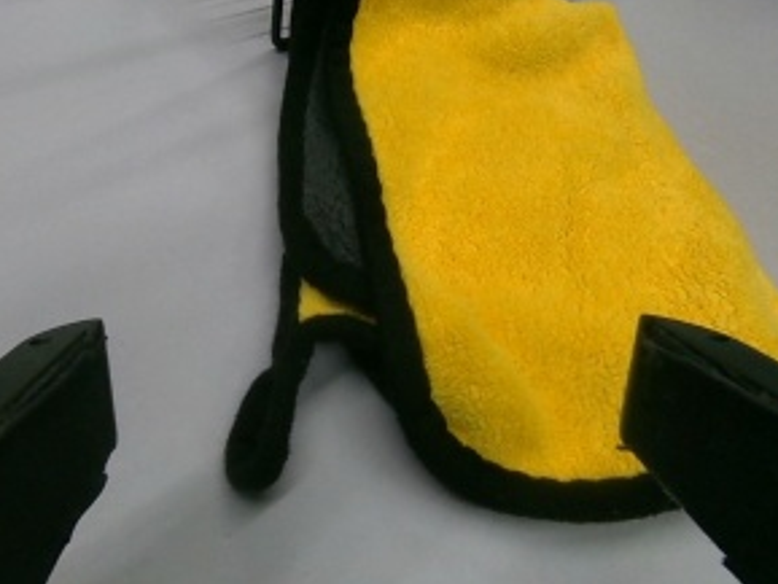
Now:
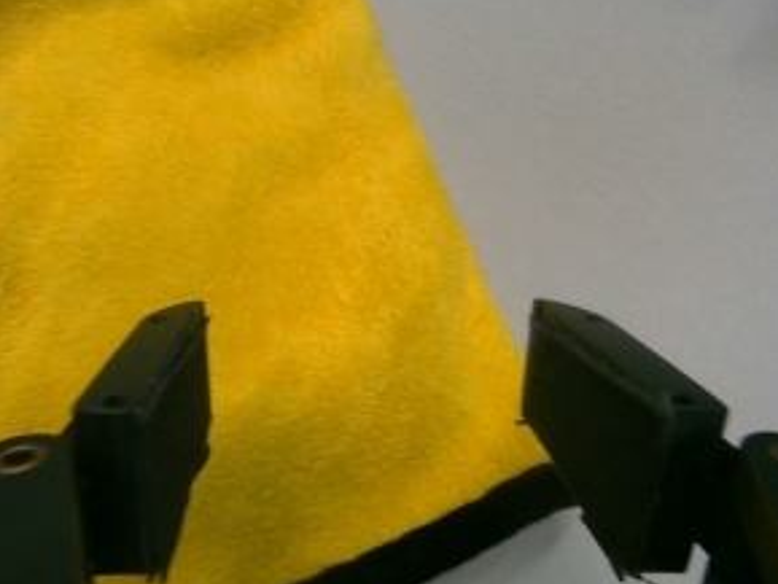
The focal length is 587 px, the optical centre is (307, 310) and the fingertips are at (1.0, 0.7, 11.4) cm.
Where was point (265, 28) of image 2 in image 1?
[560, 58]
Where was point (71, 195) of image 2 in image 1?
[437, 157]
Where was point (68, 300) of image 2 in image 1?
[455, 233]
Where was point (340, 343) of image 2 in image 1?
[681, 296]
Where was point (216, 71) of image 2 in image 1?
[523, 85]
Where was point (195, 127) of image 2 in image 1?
[520, 123]
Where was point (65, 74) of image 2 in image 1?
[417, 67]
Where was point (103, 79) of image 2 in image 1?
[442, 76]
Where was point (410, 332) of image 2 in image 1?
[743, 293]
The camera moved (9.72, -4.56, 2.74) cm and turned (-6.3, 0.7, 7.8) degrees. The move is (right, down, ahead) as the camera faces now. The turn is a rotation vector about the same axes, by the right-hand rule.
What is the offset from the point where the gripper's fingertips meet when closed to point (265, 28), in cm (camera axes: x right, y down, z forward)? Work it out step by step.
Same point in image 1: (560, 58)
Lens distortion: small
Corrected for the turn = (560, 58) rotated by (6.3, -0.7, -7.8) degrees = (523, -55)
Parallax in x = 523 - 265 = 258 px
Pixels from centre = 523 - 307 = 216 px
Depth = (focal length × move right - pixels from centre × move ahead) / parallax = (587 × 9.72 - 216 × 2.74) / 258 = (5705.64 - 591.84) / 258 = 5113.8 / 258 = 19.8 cm
Right of the camera = (x - centre x) × depth / focal length = (265 - 307) × 19.8 / 587 = -1.4 cm
Down from the camera = (y - centre y) × depth / focal length = (28 - 310) × 19.8 / 587 = -9.5 cm
From the fingertips = (right, down, depth) - fingertips = (-1.4, -9.5, 19.8) - (1.0, 0.7, 11.4) = (-2.4, -10.2, 8.4) cm
If I closed now, would that point be between the fingertips? no
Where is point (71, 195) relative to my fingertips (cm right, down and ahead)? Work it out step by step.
Same point in image 1: (437, 157)
Lens distortion: small
Corrected for the turn = (437, 157) rotated by (6.3, -0.7, -7.8) degrees = (407, 70)
Parallax in x = 407 - 71 = 336 px
Pixels from centre = 407 - 307 = 100 px
Depth = (focal length × move right - pixels from centre × move ahead) / parallax = (587 × 9.72 - 100 × 2.74) / 336 = (5705.64 - 274) / 336 = 5431.64 / 336 = 16.2 cm
Right of the camera = (x - centre x) × depth / focal length = (71 - 307) × 16.2 / 587 = -6.5 cm
Down from the camera = (y - centre y) × depth / focal length = (195 - 310) × 16.2 / 587 = -3.2 cm
From the fingertips = (right, down, depth) - fingertips = (-6.5, -3.2, 16.2) - (1.0, 0.7, 11.4) = (-7.5, -3.9, 4.8) cm
If I closed now, would that point be between the fingertips? no
